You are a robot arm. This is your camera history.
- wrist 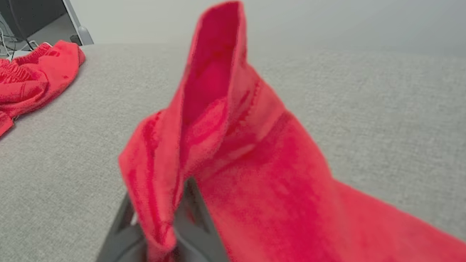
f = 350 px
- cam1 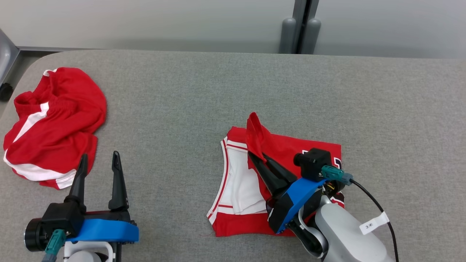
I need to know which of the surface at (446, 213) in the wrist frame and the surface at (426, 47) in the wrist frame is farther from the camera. the surface at (426, 47) in the wrist frame
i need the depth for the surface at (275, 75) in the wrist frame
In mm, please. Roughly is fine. approx. 321 mm
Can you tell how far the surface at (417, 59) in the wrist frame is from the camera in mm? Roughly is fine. approx. 318 mm
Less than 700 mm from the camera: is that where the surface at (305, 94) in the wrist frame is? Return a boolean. true
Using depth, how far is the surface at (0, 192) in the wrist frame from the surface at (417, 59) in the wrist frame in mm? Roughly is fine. approx. 359 mm
